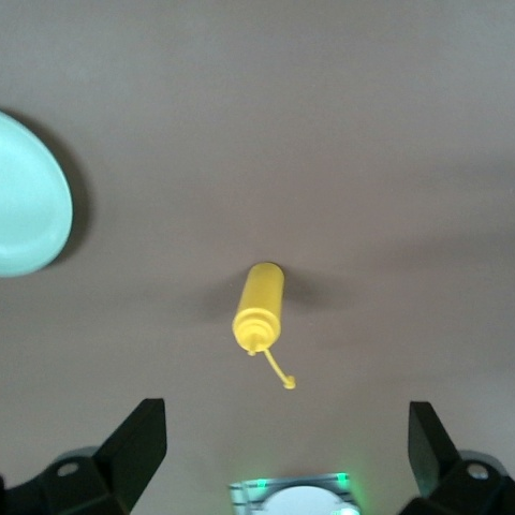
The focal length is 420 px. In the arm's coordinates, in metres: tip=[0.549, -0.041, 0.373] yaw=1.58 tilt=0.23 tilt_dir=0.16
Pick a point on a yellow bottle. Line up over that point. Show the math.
Yellow bottle: pixel (256, 326)
Going straight down, the gripper lands at: (295, 205)
Gap right in the picture ~ -0.040 m
Gap up in the picture ~ -0.091 m
Picture right, in the arm's axes = (cos(yaw), sin(yaw)) = (cos(1.58), sin(1.58)) = (-0.009, 1.000)
Picture up, in the arm's axes = (-sin(yaw), cos(yaw)) = (-1.000, -0.009)
Move = gap right * picture right + gap up * picture up = -0.040 * (-0.009, 1.000) + (-0.091) * (-1.000, -0.009) = (0.091, -0.039) m
Target = tip + move = (0.549, -0.041) + (0.091, -0.039) = (0.640, -0.080) m
Distance to move = sqrt(0.091**2 + (-0.039)**2) = 0.099 m
Already lined up (within 0.02 m)? 0.099 >= 0.02, so no
